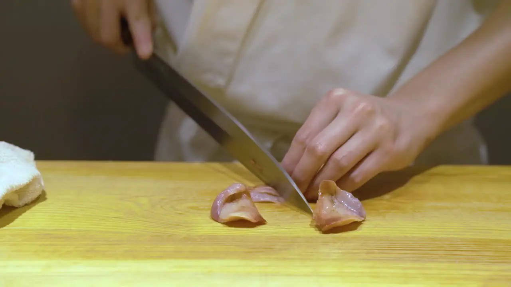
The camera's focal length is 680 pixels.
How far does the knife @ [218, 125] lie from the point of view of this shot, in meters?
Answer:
0.666 m.
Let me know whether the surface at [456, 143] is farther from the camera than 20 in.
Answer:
Yep.
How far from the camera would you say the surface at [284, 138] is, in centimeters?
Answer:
76.3 cm.
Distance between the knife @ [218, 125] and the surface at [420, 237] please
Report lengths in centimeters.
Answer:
22.4 cm.
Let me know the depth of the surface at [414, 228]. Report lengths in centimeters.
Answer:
56.8 cm.
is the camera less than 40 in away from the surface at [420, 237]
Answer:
Yep.
